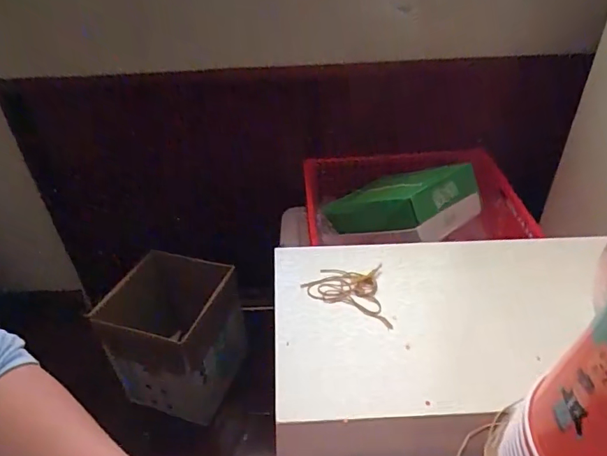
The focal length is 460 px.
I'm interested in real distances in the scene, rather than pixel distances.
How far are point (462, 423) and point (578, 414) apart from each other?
17.4 centimetres

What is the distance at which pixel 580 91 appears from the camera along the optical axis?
3.480ft

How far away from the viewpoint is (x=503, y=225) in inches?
39.73

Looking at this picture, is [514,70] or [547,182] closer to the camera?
[514,70]

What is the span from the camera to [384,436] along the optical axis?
46.0cm

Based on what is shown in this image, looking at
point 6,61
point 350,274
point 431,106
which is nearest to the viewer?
point 350,274

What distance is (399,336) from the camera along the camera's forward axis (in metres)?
0.57

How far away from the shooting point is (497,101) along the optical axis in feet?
3.63

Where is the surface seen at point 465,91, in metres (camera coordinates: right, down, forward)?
(0.384, -0.322, 1.083)

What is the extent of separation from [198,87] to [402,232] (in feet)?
1.53

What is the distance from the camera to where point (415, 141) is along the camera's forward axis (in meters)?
1.26

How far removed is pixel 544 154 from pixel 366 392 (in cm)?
94.7

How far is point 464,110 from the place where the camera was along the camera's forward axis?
113.4 cm

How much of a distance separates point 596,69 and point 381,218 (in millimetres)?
607

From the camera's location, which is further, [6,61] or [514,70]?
[514,70]

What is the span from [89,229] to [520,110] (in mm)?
1149

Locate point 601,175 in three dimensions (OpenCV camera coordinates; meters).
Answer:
(0.728, -0.129, 1.115)

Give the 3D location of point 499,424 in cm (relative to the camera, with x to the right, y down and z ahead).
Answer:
(20.6, 20.6, 48.0)

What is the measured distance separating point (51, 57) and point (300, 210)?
0.61 metres

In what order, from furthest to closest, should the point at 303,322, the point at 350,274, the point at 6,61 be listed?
the point at 6,61 > the point at 350,274 > the point at 303,322

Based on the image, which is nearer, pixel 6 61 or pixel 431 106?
pixel 6 61

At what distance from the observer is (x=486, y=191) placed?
0.99m

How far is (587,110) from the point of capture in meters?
1.06
